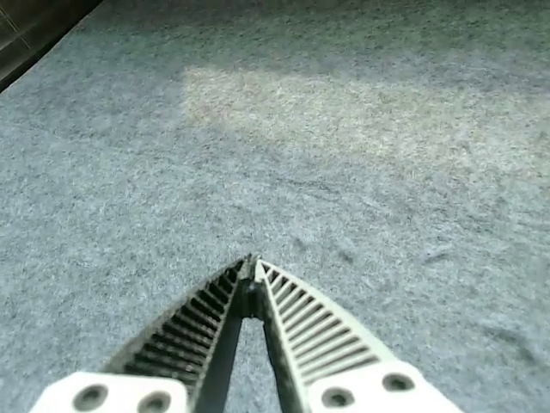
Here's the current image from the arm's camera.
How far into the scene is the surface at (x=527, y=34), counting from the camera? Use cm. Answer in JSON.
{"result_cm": 26.6}
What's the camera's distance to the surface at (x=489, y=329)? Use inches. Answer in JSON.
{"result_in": 6.6}
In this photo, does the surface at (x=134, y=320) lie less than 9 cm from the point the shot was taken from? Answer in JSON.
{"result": false}
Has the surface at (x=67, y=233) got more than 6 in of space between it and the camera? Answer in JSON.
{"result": true}
